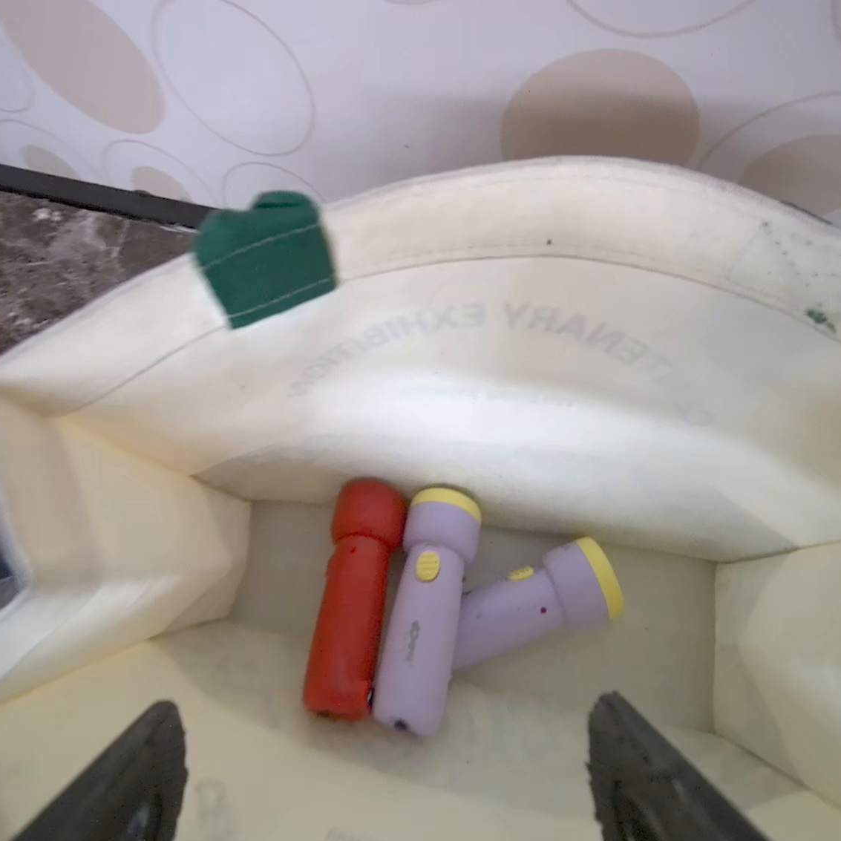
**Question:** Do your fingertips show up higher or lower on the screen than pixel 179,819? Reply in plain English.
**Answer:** The fingertips are higher in the image.

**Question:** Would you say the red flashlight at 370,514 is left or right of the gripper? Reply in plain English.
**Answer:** The red flashlight at 370,514 is positioned to the gripper's left.

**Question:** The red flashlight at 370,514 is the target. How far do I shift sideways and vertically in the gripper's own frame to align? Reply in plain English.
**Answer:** The alignment correction needed for the red flashlight at 370,514 in the end effector's frame is 1.1 cm to the left and 7.9 cm down.

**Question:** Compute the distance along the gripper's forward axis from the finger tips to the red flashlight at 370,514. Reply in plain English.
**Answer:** Ignoring sideways offset, the red flashlight at 370,514 is ahead of the fingertips along the gripper's axis by 18.3 cm.

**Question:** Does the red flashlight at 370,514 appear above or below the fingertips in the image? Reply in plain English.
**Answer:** The red flashlight at 370,514 appears above the fingertips in the image.

